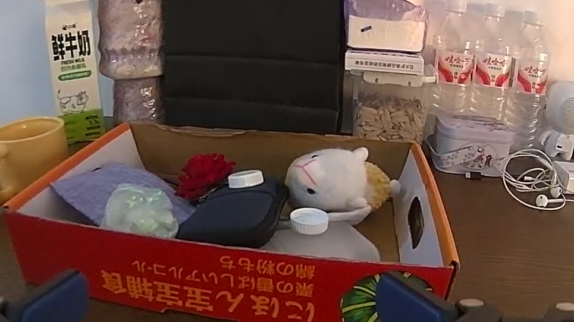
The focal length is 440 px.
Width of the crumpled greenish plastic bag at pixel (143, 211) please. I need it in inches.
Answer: approx. 2.0 in
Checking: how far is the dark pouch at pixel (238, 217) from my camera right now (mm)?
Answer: approx. 313 mm
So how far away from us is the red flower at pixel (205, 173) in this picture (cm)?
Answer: approx. 40.4 cm
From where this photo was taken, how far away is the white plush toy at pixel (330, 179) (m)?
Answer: approx. 0.338 m
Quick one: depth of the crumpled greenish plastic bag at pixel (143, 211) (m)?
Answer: approx. 0.308 m
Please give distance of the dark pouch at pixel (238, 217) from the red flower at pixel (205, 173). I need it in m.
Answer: approx. 0.100 m
